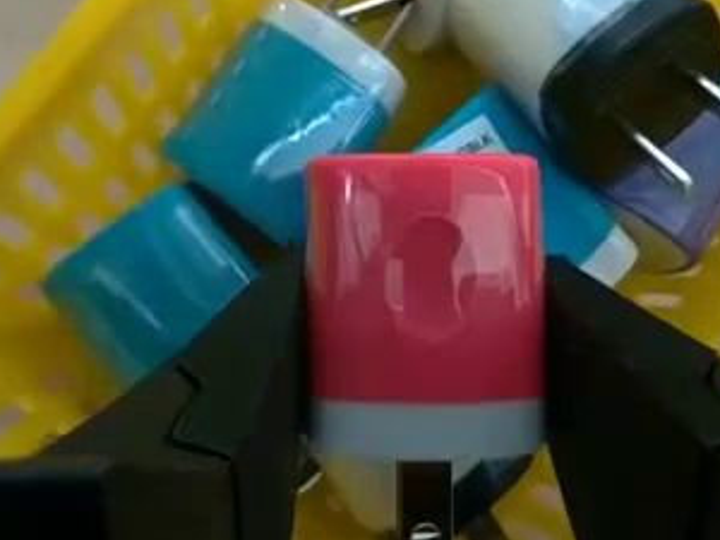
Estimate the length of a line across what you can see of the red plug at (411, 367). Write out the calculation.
True size ≈ 2.6 cm
Endpoints: (313, 367), (541, 367)
Apparent size = 541 − 313 = 228 px
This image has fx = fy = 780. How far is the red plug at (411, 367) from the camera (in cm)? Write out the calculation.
Distance from the camera = focal length × true size ÷ apparent size = 780 × 2.6 ÷ 228 = 8.9 cm
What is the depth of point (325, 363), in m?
0.090
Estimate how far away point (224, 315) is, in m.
0.087
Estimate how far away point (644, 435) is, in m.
0.069
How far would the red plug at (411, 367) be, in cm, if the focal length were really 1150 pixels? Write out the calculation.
Distance from the camera = focal length × true size ÷ apparent size = 1150 × 2.6 ÷ 228 = 13.1 cm
